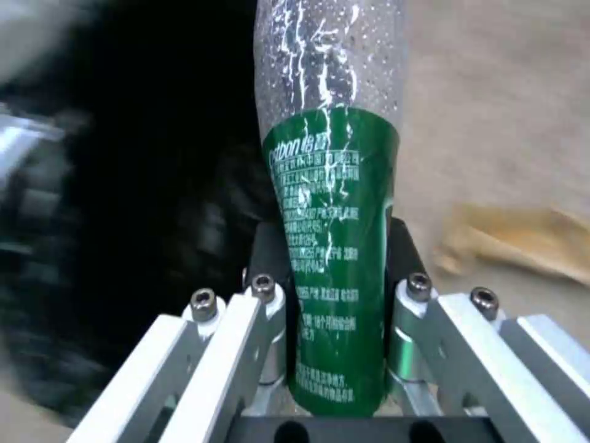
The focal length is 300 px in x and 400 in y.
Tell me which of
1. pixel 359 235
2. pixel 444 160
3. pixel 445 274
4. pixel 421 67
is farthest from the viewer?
pixel 421 67

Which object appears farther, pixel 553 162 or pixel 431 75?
pixel 431 75

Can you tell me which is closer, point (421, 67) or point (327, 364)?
point (327, 364)

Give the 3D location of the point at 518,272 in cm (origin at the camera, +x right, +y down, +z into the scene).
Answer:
(27.9, 4.8, 37.4)

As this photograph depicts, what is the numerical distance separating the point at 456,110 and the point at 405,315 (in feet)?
1.804

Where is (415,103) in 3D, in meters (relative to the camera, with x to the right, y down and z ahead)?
(0.229, -0.171, 0.574)

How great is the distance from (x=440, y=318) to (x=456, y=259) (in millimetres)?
366

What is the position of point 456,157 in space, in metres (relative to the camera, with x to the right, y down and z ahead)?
(0.265, -0.080, 0.492)

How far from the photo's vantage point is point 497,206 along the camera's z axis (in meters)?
0.432

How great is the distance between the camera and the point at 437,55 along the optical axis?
0.626m

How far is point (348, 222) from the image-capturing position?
0.088m

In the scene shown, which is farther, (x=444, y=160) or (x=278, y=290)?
(x=444, y=160)

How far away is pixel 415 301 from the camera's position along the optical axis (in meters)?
0.087

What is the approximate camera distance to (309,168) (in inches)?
3.60

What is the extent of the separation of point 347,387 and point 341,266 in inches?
1.09

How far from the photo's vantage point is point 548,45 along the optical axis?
1.830 ft

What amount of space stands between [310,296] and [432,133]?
517 millimetres

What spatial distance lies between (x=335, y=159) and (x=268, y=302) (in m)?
0.037

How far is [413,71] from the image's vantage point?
616mm

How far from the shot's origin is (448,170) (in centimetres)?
48.3

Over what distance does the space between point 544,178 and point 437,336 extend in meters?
0.490

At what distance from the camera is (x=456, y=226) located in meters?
0.433

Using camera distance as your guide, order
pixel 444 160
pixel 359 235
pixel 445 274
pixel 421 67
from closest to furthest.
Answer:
1. pixel 359 235
2. pixel 445 274
3. pixel 444 160
4. pixel 421 67
